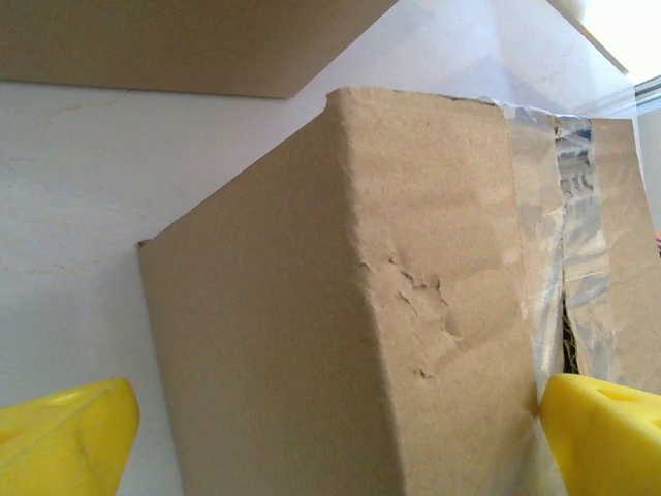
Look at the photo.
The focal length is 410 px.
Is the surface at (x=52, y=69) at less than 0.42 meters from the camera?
yes
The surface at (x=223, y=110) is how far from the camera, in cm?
roughly 22.9 centimeters
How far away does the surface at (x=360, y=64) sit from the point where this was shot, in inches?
roughly 11.8 inches
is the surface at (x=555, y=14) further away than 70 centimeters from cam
no
